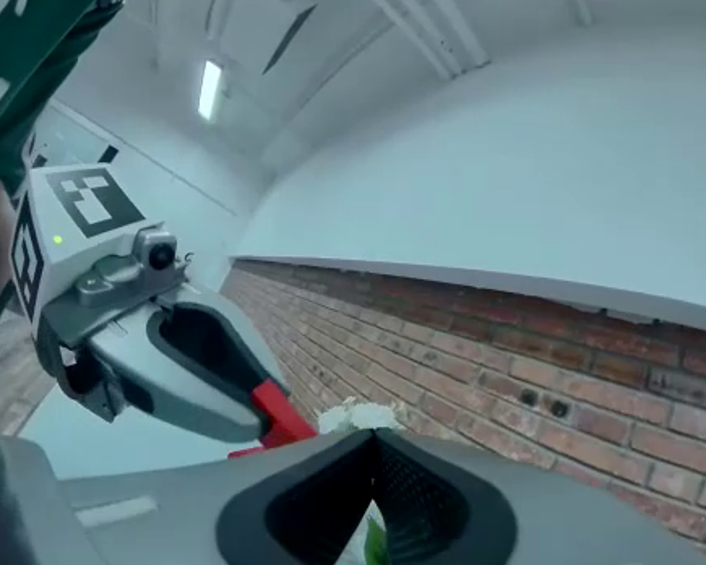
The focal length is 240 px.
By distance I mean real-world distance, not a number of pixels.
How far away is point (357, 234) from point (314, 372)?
65.9 cm

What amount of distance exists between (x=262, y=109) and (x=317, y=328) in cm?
342.8

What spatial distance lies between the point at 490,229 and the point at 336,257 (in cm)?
70.2

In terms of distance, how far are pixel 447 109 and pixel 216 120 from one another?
13.578 ft

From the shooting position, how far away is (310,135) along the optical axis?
3215 mm

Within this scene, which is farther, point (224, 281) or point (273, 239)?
point (224, 281)

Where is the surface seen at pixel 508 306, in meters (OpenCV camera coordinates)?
(0.416, 0.056, 0.577)

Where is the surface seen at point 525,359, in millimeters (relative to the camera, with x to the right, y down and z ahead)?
(409, 177, 482)

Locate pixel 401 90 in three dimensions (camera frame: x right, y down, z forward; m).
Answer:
(0.399, -1.780, 1.959)

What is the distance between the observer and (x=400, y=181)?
107.6 cm

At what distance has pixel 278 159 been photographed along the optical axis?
4081 mm

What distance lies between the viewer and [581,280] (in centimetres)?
36.0

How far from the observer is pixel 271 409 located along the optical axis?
123mm

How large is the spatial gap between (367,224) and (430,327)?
557 mm

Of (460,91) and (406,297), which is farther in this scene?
(460,91)

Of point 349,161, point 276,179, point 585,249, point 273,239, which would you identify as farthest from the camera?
point 276,179

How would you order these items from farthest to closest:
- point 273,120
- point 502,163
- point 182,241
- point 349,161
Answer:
point 182,241
point 273,120
point 349,161
point 502,163

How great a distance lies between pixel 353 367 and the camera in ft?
2.971

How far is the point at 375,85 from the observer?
210.0 centimetres

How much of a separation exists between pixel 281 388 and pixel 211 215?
4.701m

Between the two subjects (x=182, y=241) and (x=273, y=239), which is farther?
(x=182, y=241)

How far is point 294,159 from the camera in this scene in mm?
3887

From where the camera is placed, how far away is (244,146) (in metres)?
4.114
